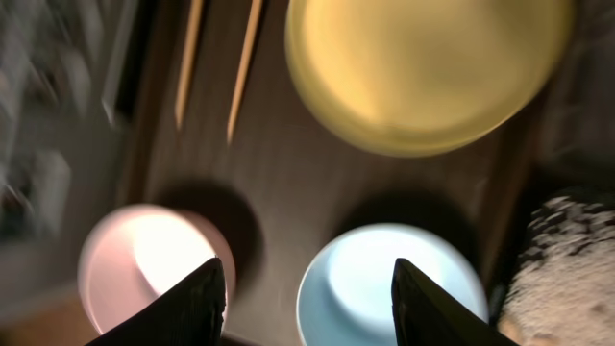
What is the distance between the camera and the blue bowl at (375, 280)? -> 0.247 metres.
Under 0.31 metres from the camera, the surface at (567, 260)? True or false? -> True.
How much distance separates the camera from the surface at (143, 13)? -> 0.248 metres.
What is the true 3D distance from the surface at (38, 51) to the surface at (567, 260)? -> 0.384 metres.
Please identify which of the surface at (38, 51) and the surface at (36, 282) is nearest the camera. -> The surface at (38, 51).
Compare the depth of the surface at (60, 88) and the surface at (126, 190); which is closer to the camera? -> The surface at (60, 88).
